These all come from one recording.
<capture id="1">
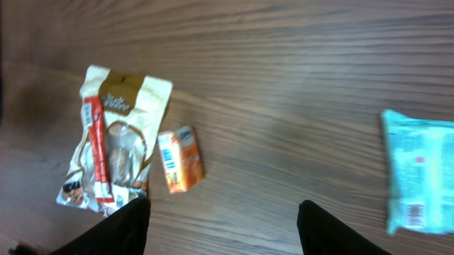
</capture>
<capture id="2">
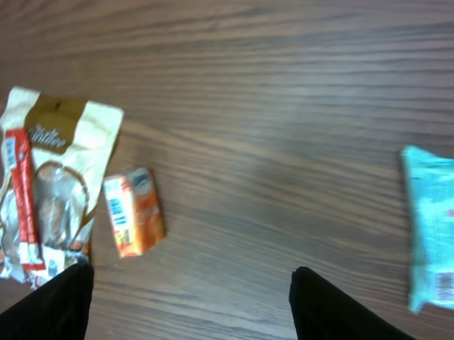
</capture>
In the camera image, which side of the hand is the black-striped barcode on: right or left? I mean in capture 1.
Right
